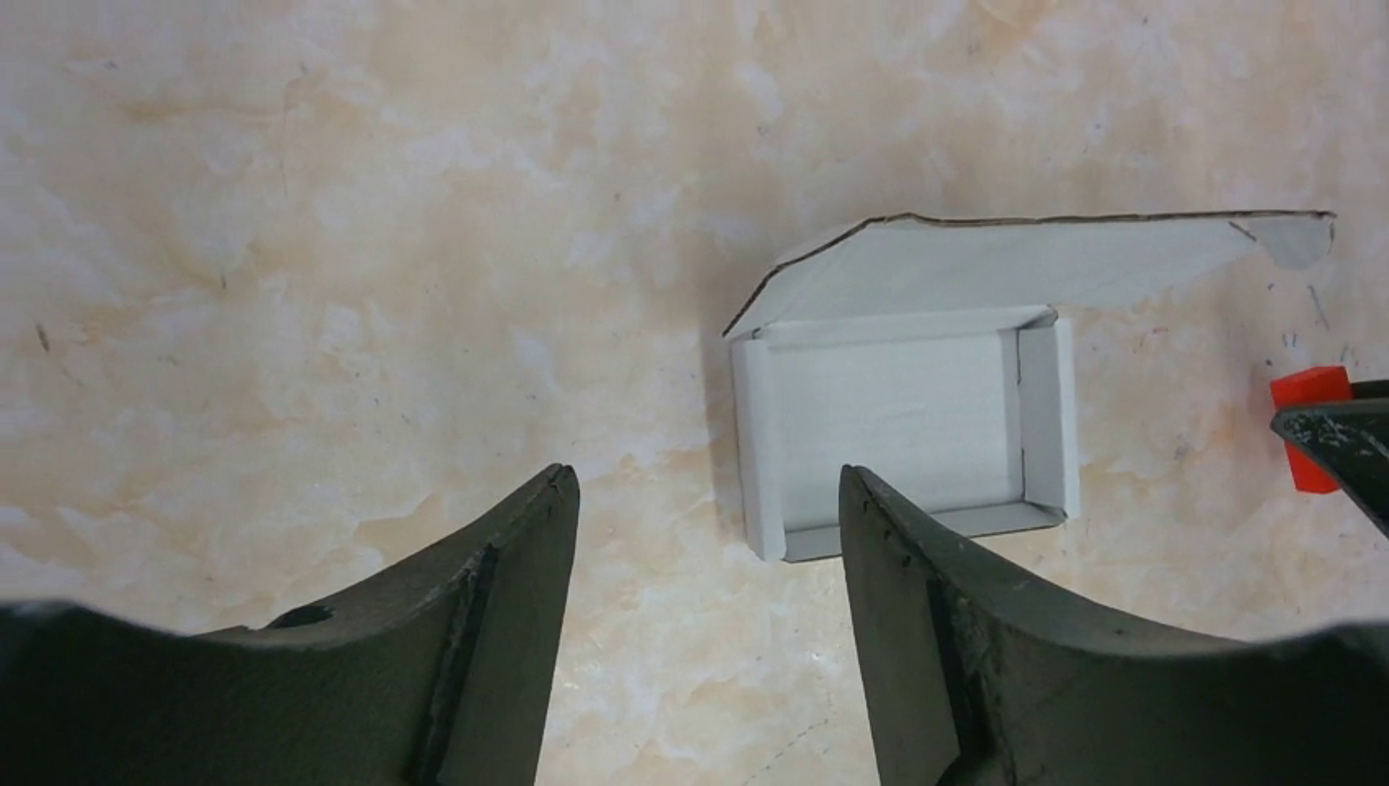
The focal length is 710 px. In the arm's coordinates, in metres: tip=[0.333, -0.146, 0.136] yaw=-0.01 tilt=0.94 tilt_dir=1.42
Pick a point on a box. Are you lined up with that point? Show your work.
Box: at (900, 336)
Going straight down, the gripper lands at: (644, 460)
Offset right in the image ≈ 0.103 m
Offset up in the image ≈ 0.050 m
Image right, in the arm's axes = (cos(yaw), sin(yaw)) = (cos(-0.01), sin(-0.01)) = (1.000, -0.010)
Image up, in the arm's axes = (-sin(yaw), cos(yaw)) = (0.010, 1.000)
Move = offset right × image right + offset up × image up = 0.103 × (1.000, -0.010) + 0.050 × (0.010, 1.000) = (0.103, 0.049) m
Goal = tip + move = (0.333, -0.146) + (0.103, 0.049) = (0.436, -0.097) m
Length of the move = √(0.103² + 0.049²) = 0.114 m
Lined up (within 0.02 m)? 0.114 ≥ 0.02, so no
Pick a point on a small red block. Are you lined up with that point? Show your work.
Small red block: at (1319, 385)
Going straight down, the gripper lands at: (644, 460)
Offset right in the image ≈ 0.282 m
Offset up in the image ≈ 0.032 m
Image right, in the arm's axes = (cos(yaw), sin(yaw)) = (cos(-0.01), sin(-0.01)) = (1.000, -0.010)
Image up, in the arm's axes = (-sin(yaw), cos(yaw)) = (0.010, 1.000)
Move = offset right × image right + offset up × image up = 0.282 × (1.000, -0.010) + 0.032 × (0.010, 1.000) = (0.282, 0.029) m
Goal = tip + move = (0.333, -0.146) + (0.282, 0.029) = (0.615, -0.117) m
Length of the move = √(0.282² + 0.029²) = 0.283 m
Lined up (within 0.02 m)? 0.283 ≥ 0.02, so no
